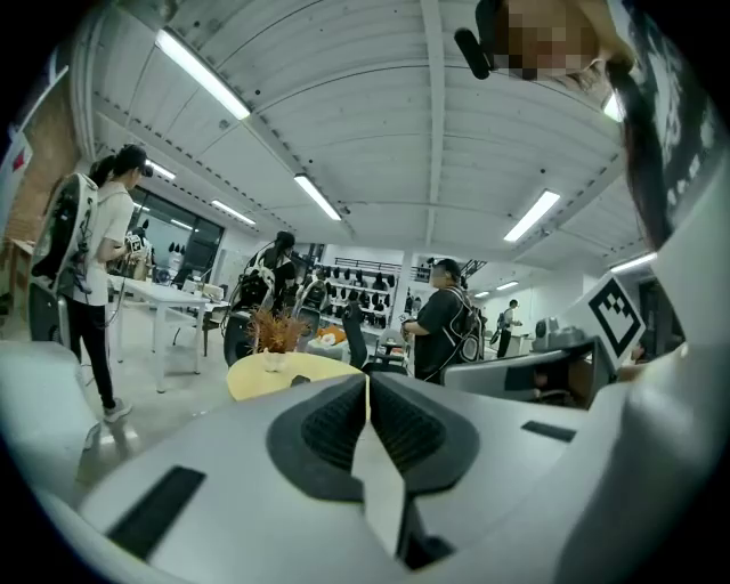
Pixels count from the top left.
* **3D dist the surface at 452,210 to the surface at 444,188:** 0.55 m
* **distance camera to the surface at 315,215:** 3.79 m
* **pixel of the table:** 278,378
